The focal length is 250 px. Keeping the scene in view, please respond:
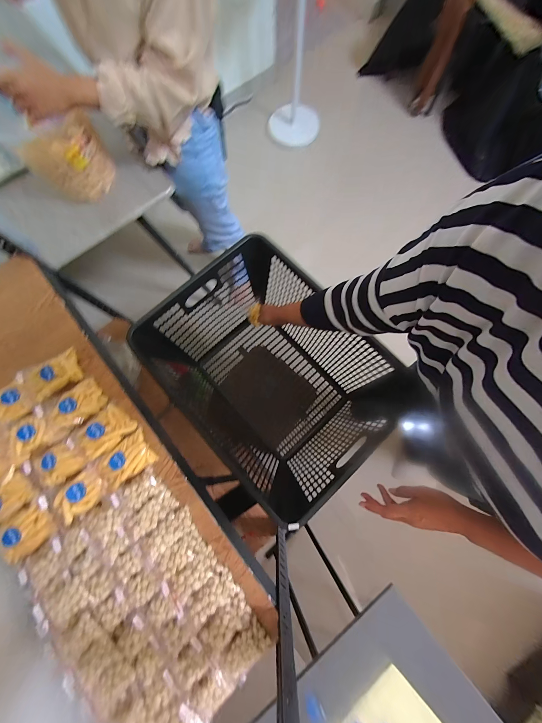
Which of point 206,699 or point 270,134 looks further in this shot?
point 270,134

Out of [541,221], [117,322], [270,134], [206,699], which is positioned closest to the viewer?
[541,221]

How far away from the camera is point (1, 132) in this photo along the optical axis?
489 millimetres

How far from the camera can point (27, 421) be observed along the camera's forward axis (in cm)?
44.2

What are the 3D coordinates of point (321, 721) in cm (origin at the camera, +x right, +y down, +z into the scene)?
(6.9, 48.8, 33.8)

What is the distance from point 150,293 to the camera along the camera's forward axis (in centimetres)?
142.0

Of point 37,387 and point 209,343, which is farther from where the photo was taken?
point 209,343

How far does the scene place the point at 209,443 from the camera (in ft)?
1.74

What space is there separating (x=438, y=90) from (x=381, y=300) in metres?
2.09

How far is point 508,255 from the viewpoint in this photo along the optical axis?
18.0 cm

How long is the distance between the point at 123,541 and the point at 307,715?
1.149ft

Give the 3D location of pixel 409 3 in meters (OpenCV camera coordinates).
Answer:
(0.706, -1.822, 1.269)

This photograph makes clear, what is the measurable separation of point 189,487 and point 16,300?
521mm

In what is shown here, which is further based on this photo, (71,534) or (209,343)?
(209,343)

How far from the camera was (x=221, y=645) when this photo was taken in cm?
36.3

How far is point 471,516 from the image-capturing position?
392mm

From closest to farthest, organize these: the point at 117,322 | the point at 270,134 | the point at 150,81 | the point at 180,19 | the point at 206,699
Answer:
the point at 206,699 → the point at 180,19 → the point at 150,81 → the point at 117,322 → the point at 270,134

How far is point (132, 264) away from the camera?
128.9 centimetres

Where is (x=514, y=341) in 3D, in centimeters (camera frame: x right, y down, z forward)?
(20.0, -1.7, 20.4)

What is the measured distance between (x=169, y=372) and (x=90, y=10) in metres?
0.75

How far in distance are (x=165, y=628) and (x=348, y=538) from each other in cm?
132.6

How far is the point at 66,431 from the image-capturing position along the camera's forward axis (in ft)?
1.46

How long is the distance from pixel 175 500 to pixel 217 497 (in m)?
0.36
